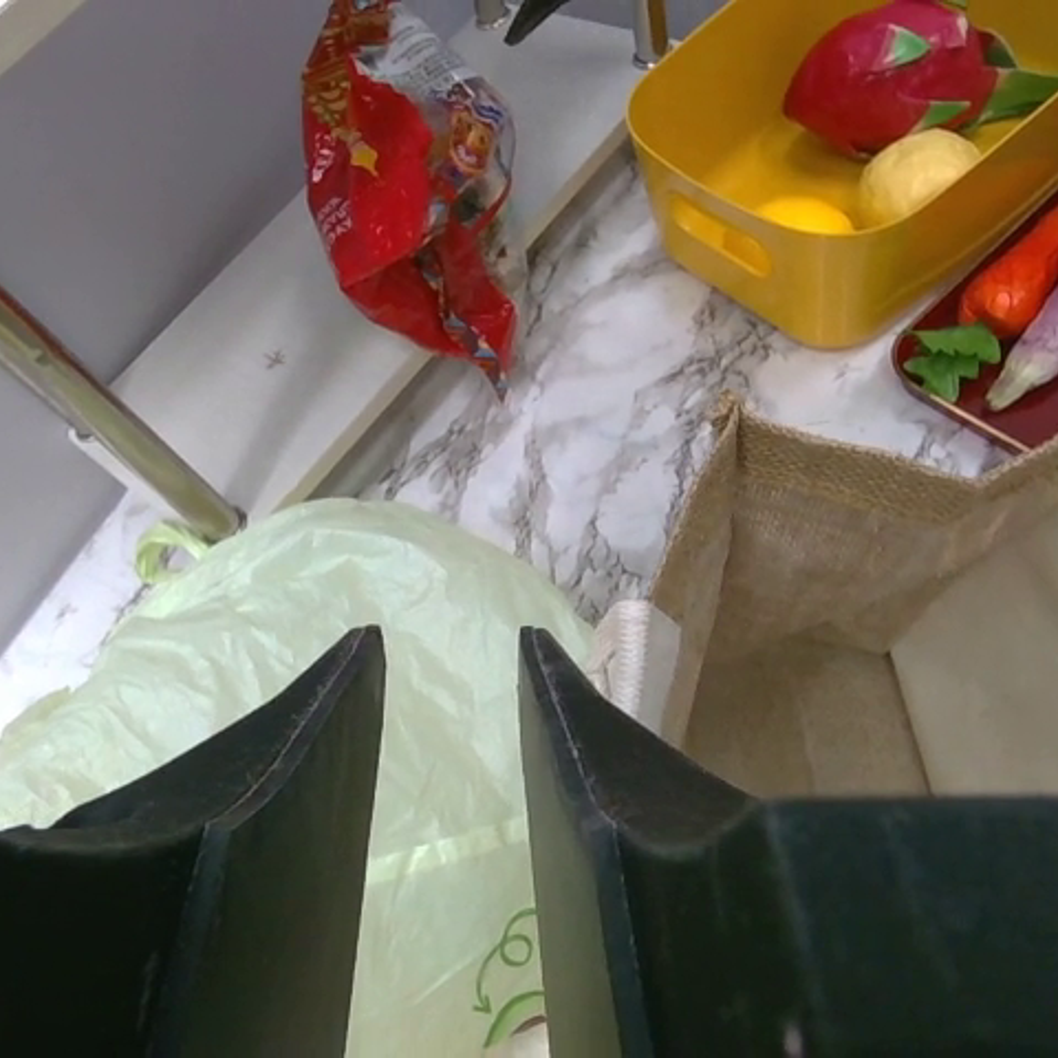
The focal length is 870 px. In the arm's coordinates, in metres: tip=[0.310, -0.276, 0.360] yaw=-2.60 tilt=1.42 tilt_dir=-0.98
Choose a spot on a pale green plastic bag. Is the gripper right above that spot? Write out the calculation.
Pale green plastic bag: at (214, 644)
Where the gripper would land: (655, 914)
Offset right in the image ≈ -0.150 m
Offset up in the image ≈ 0.084 m
Image right, in the arm's axes = (cos(yaw), sin(yaw)) = (cos(-2.60), sin(-2.60)) = (-0.857, -0.516)
Image up, in the arm's axes = (-sin(yaw), cos(yaw)) = (0.516, -0.857)
Move = offset right * image right + offset up * image up = -0.150 * (-0.857, -0.516) + 0.084 * (0.516, -0.857) = (0.172, 0.005) m
Target = tip + move = (0.310, -0.276) + (0.172, 0.005) = (0.482, -0.271) m
Length of the move = sqrt(0.172^2 + 0.005^2) = 0.172 m
Lined up (within 0.02 m)? 0.172 >= 0.02, so no
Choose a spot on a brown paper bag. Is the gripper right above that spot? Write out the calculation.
Brown paper bag: at (856, 660)
Where the gripper would land: (655, 914)
Offset right in the image ≈ 0.118 m
Offset up in the image ≈ 0.119 m
Image right, in the arm's axes = (cos(yaw), sin(yaw)) = (cos(-2.60), sin(-2.60)) = (-0.857, -0.516)
Image up, in the arm's axes = (-sin(yaw), cos(yaw)) = (0.516, -0.857)
Move = offset right * image right + offset up * image up = 0.118 * (-0.857, -0.516) + 0.119 * (0.516, -0.857) = (-0.040, -0.163) m
Target = tip + move = (0.310, -0.276) + (-0.040, -0.163) = (0.270, -0.439) m
Length of the move = sqrt((-0.040)^2 + (-0.163)^2) = 0.168 m
Lined up (within 0.02 m)? 0.168 >= 0.02, so no
